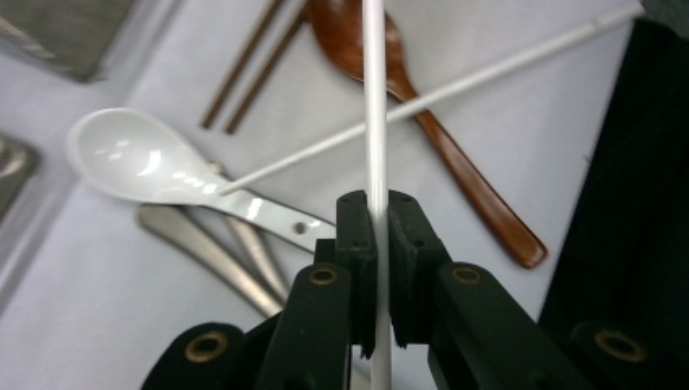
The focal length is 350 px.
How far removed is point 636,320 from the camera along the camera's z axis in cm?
19.9

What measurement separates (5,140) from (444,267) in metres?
0.21

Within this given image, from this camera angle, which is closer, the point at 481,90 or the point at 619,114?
the point at 481,90

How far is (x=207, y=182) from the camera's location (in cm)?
17.2

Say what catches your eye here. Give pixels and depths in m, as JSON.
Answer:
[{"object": "white chopstick", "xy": [374, 98], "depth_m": 0.095}]

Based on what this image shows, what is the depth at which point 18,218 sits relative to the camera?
18.1cm

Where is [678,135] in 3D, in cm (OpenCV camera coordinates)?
(21.3, -3.8, 22.4)

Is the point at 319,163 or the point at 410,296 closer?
the point at 410,296

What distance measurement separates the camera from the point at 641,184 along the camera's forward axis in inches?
8.70

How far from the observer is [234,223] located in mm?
175

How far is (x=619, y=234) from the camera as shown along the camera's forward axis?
0.728ft

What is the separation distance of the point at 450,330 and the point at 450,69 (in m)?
0.17

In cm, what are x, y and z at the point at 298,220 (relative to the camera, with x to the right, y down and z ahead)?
(-2.2, 1.2, 16.8)

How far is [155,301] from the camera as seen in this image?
0.17 meters

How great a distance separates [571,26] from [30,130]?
1.000 ft

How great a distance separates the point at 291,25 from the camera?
0.648ft

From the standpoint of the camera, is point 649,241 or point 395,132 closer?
point 395,132

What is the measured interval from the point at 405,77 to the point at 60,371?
0.22m
